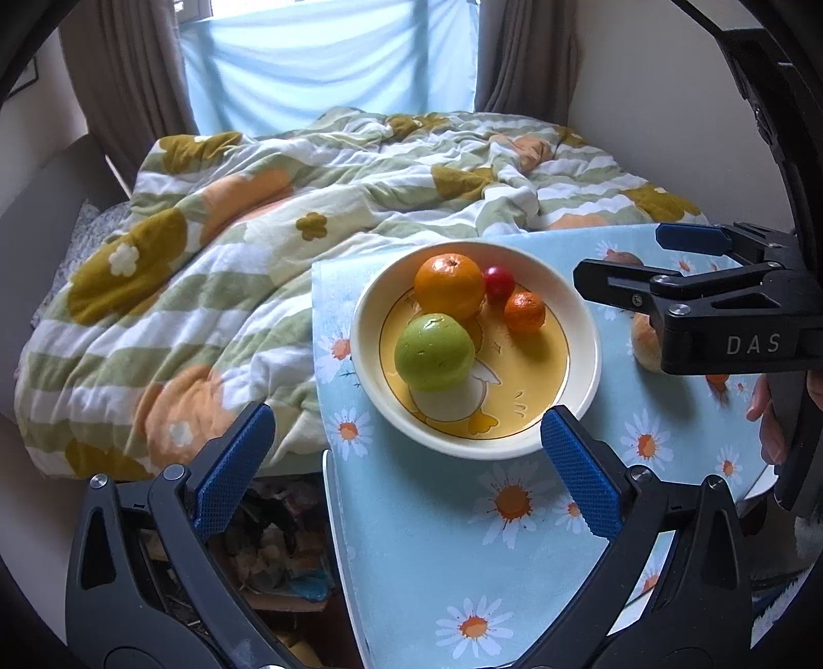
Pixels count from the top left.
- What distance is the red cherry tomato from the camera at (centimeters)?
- The photo places the red cherry tomato at a depth of 27.3 cm.
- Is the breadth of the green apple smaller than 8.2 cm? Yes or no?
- yes
